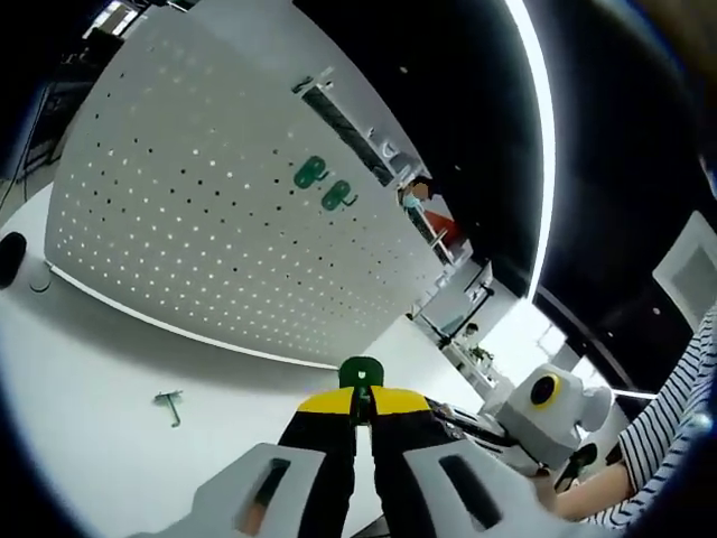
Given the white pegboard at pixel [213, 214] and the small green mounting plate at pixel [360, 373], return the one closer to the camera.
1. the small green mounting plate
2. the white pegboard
1.
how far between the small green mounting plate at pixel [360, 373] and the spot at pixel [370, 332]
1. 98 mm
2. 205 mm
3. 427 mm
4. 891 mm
3.
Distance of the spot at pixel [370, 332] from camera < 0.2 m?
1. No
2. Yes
1.
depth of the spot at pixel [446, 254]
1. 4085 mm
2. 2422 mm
1.
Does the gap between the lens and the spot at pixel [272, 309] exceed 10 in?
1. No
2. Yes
2.
